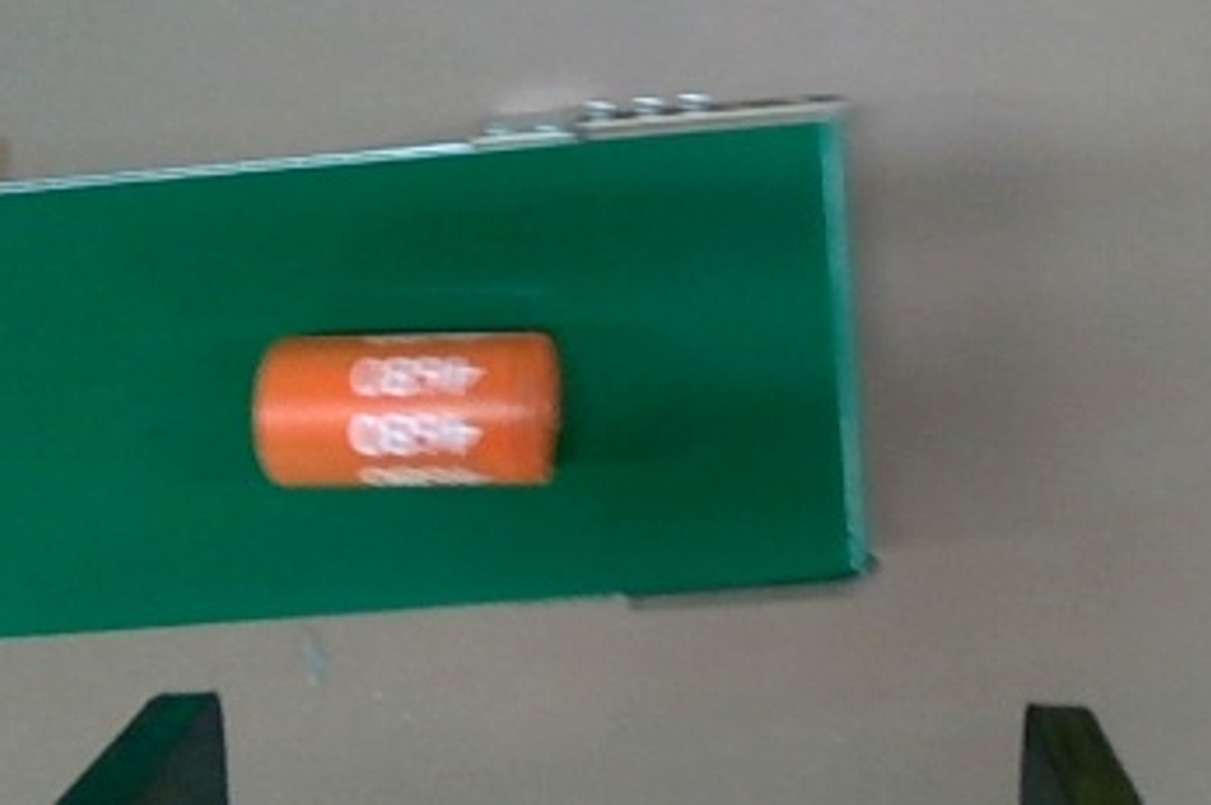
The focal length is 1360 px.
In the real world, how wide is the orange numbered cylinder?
4.3 cm.
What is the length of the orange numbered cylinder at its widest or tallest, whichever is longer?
8.8 cm.
